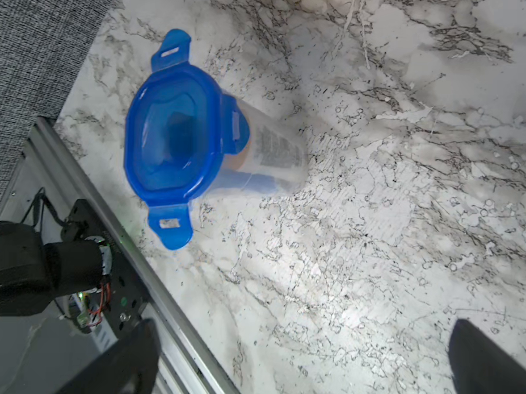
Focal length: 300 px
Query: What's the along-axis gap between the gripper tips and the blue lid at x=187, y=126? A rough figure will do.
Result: Approx. 0.11 meters.
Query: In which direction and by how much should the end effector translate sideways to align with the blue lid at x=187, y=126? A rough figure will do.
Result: Approximately 0.07 meters left.
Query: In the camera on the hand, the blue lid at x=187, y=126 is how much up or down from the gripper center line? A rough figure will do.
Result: You need 0.03 meters up.
